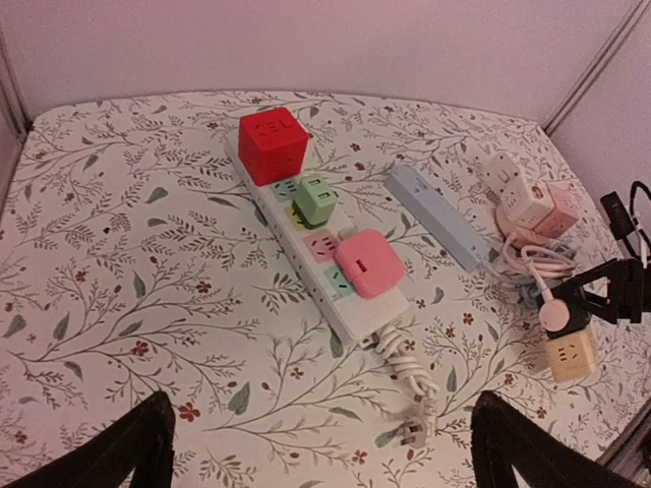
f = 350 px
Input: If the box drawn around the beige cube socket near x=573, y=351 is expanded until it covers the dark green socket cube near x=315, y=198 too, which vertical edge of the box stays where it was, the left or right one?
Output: right
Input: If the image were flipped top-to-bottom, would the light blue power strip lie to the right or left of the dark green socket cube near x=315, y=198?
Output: right
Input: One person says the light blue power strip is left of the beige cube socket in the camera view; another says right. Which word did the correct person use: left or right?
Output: left
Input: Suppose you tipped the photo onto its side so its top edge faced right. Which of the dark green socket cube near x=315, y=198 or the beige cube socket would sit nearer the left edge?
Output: the beige cube socket
